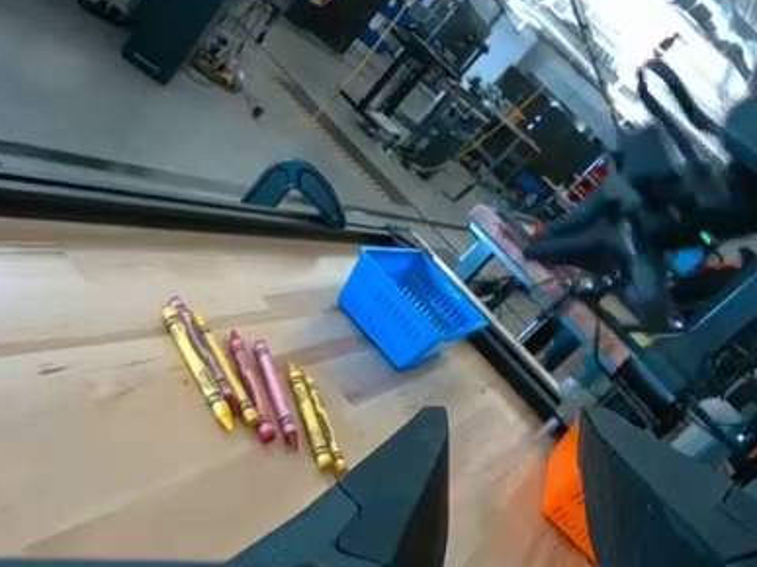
Q1. camera frame: the location of the yellow crayon seen at 175,323 relative to the red crayon seen at 249,376, as left/right, up/down, forward/back distances? A rough figure will do.
A1. 40 millimetres left, 32 millimetres up, 14 millimetres back.

Q2. Picture the gripper moving 740 millimetres forward the way it points: would its fingertips end up short of the blue basket seen at 401,298? Reply YES or NO.
A2. NO.

Q3. Which side should the blue basket seen at 401,298 be moved toward, right or left in this photo, to come in line with the gripper?
A3. Right.

